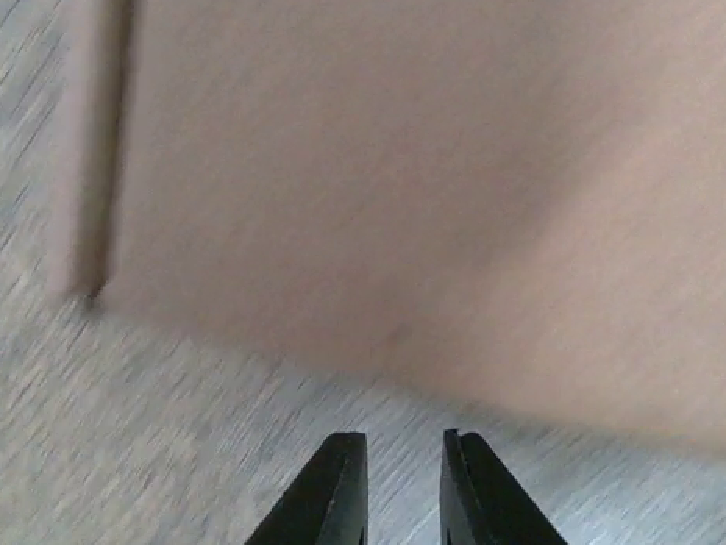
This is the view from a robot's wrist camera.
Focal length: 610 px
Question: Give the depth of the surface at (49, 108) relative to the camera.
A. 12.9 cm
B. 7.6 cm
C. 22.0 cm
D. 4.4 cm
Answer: A.

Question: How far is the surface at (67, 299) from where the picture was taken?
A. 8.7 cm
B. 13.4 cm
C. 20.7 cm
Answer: B.

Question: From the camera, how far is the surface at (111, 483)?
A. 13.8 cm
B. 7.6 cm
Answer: A.

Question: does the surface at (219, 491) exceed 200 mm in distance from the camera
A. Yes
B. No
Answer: B.

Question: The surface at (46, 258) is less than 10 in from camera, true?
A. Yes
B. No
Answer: A.

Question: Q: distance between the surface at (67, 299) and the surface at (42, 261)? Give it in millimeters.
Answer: 10 mm

